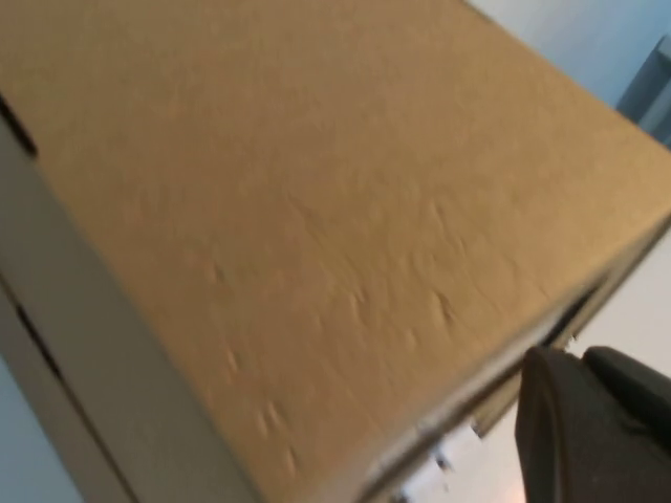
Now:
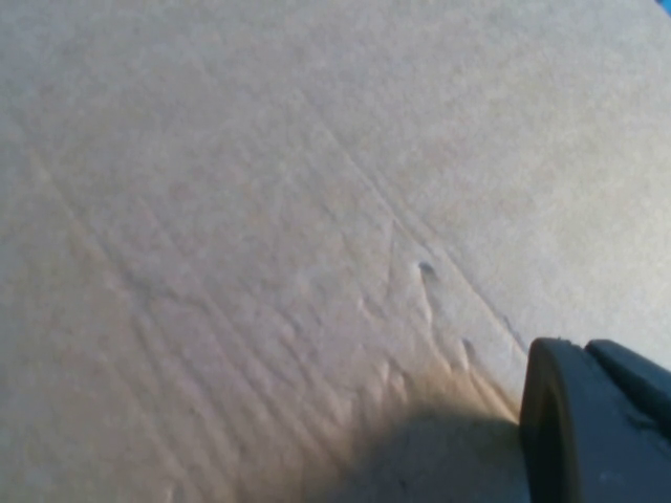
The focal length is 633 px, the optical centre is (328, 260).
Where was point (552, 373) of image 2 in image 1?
on the gripper
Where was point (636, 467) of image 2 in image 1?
on the gripper
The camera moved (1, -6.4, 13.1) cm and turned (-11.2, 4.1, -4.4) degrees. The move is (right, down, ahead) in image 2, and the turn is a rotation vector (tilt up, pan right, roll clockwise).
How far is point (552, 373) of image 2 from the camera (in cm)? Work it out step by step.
In image 1: it moves with the camera, so can't triangulate
Estimated depth: about 9.9 cm
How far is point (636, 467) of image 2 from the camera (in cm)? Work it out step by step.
In image 1: it moves with the camera, so can't triangulate
Estimated depth: about 7.0 cm
